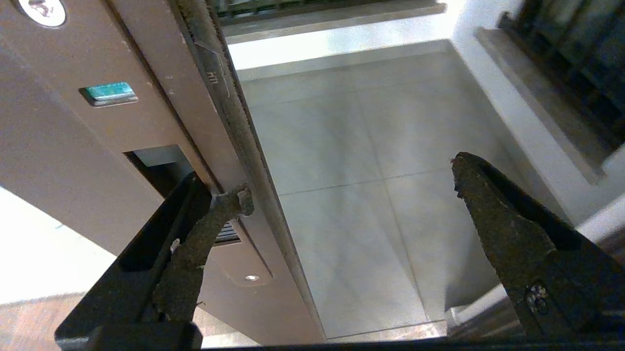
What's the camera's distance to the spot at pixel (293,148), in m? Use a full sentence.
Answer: The spot at pixel (293,148) is at a depth of 1.509m.
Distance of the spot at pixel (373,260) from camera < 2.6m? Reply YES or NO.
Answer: YES
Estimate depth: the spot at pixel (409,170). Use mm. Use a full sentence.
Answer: Along the camera's viewing axis, the spot at pixel (409,170) is 1392mm out.
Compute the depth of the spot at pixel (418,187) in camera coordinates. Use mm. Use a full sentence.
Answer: The camera is separated from the spot at pixel (418,187) by 1346mm.
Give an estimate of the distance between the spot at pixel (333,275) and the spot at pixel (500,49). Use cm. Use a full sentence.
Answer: The vector from the spot at pixel (333,275) to the spot at pixel (500,49) has a length of 111.6cm.
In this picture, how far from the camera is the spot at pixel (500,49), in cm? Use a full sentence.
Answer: In camera coordinates, the spot at pixel (500,49) has a depth of 124.6cm.
